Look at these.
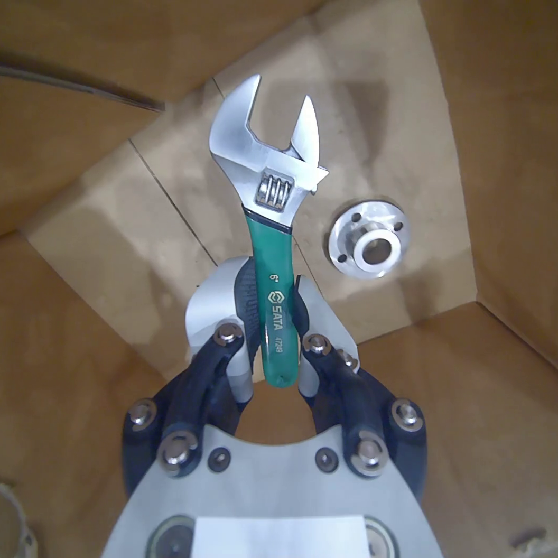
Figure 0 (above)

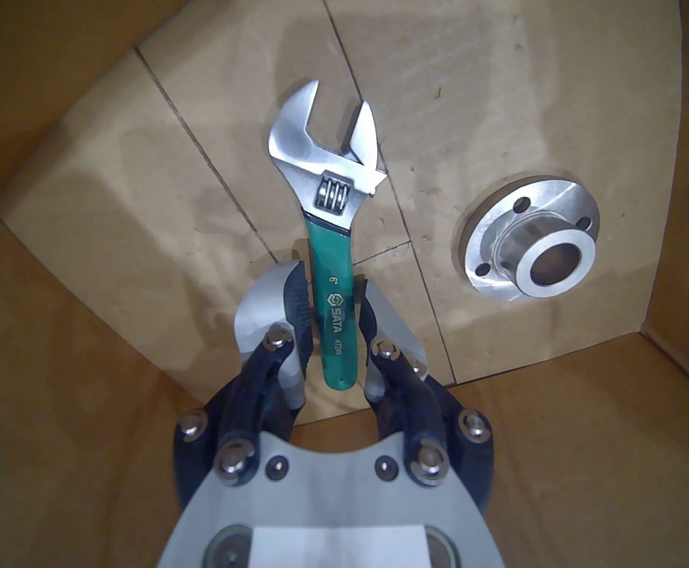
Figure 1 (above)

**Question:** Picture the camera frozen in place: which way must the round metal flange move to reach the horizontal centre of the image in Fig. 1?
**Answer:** left

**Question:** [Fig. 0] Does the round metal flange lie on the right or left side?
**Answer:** right

